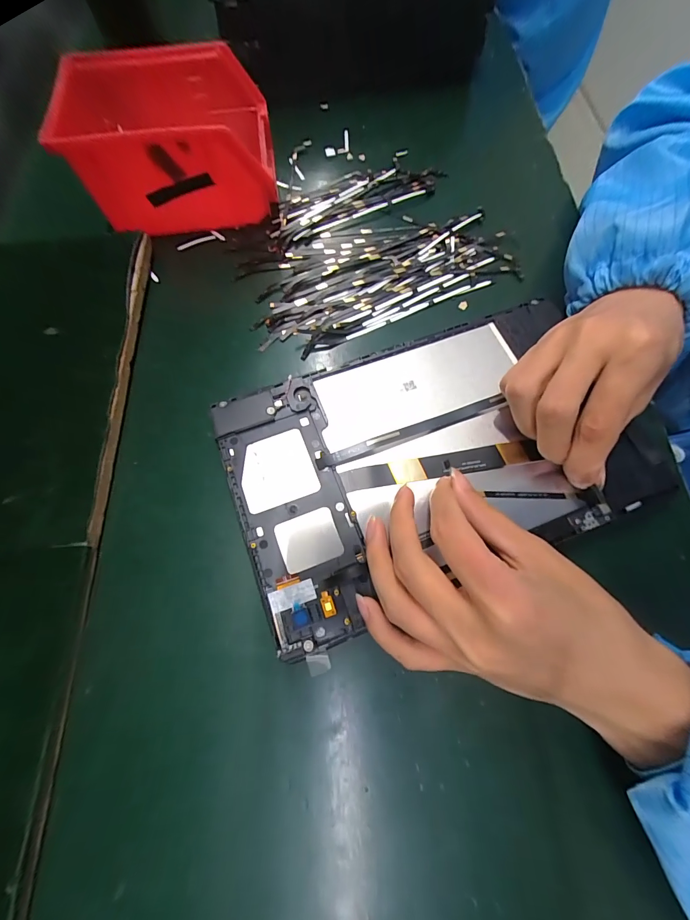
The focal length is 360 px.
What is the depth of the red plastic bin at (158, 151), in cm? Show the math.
Edges: (39, 138), (272, 138)
True size ~ 18.2 cm
Size in pixels = 272 - 39 = 233 px
Distance = focal length * true size / size in pixels = 360 * 18.2 / 233 = 28.1 cm
